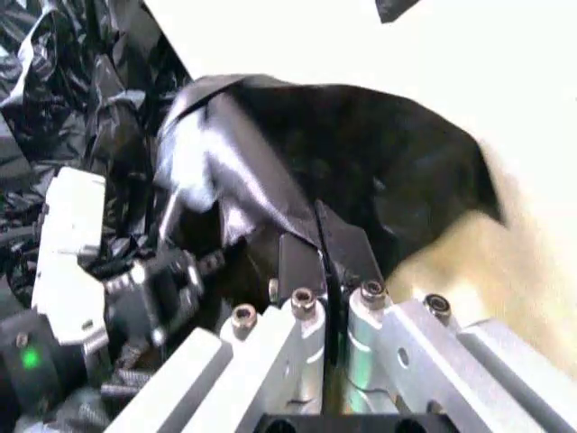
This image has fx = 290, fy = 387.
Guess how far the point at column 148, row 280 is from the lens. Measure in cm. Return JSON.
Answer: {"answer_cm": 17.7}
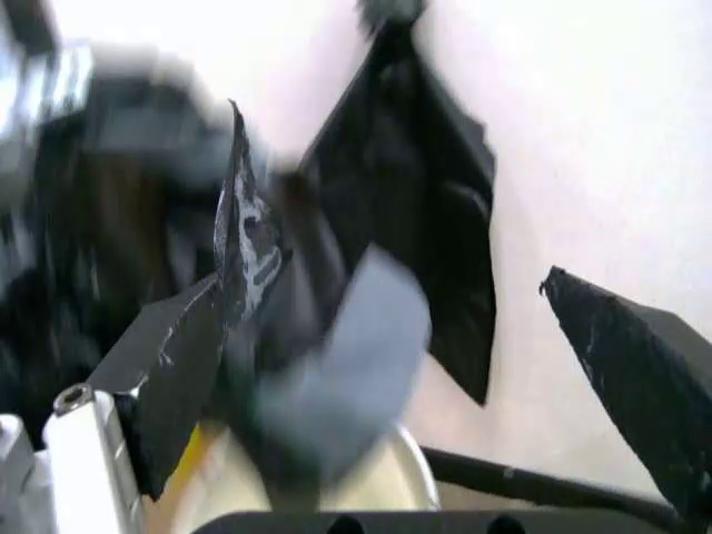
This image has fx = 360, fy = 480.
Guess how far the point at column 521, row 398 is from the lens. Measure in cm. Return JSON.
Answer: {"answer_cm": 55.5}
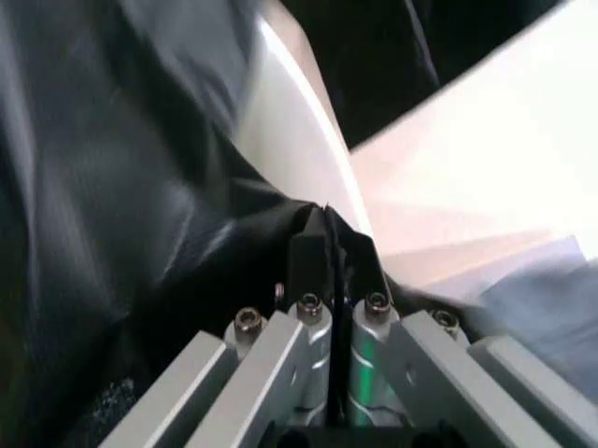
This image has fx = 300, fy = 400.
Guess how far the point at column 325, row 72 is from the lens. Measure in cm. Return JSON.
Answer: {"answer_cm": 37.2}
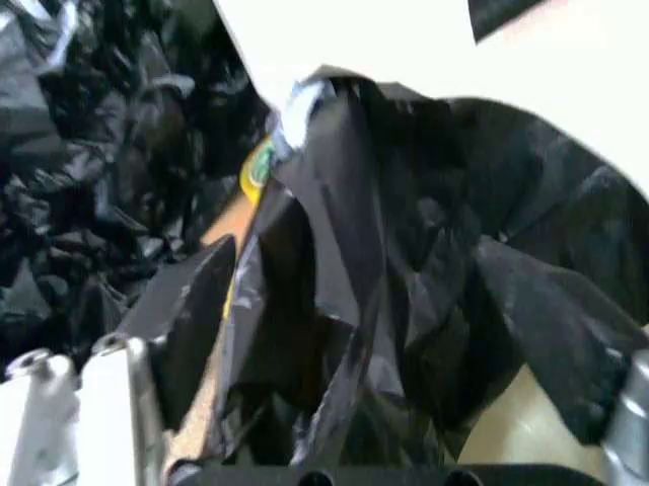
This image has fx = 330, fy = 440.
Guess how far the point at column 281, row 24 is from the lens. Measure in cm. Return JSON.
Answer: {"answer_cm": 53.7}
